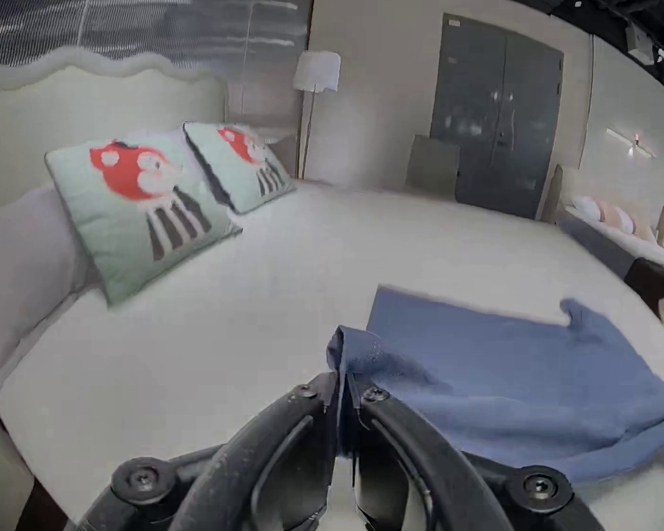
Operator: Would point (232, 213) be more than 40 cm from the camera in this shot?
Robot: Yes.
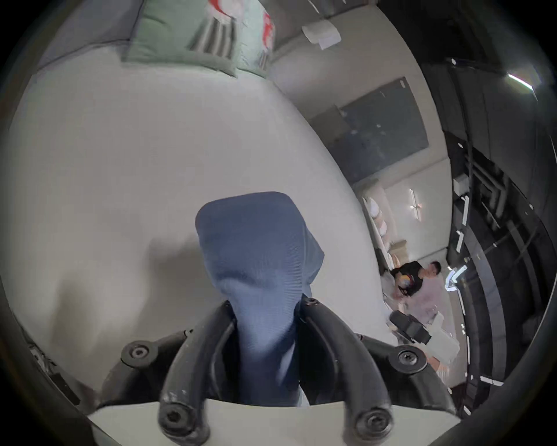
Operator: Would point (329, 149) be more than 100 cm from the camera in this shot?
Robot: Yes.
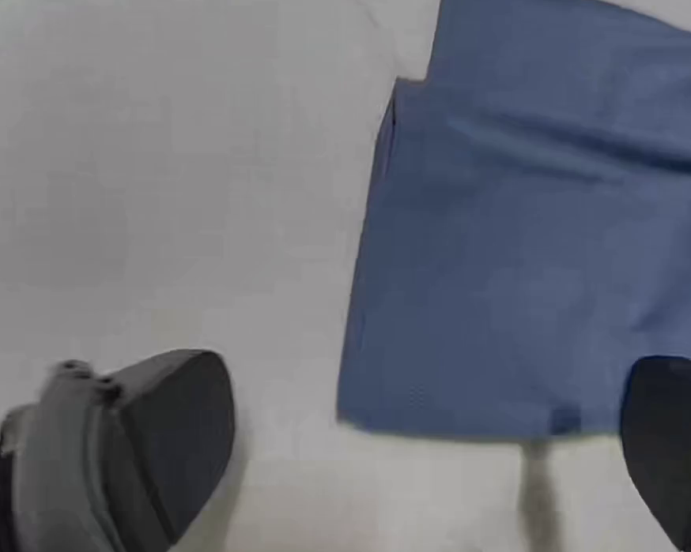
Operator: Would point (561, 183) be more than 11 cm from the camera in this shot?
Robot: Yes.
